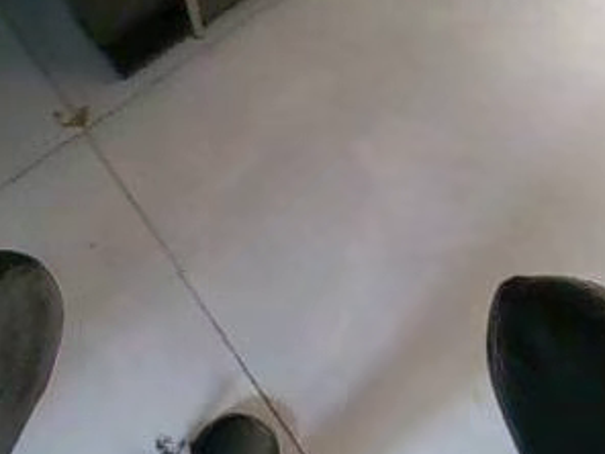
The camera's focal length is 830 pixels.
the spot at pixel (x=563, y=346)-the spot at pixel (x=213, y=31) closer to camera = The spot at pixel (x=563, y=346)
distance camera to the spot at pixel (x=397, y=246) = 626mm
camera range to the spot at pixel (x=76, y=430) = 617mm
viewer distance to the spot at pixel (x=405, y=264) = 624mm
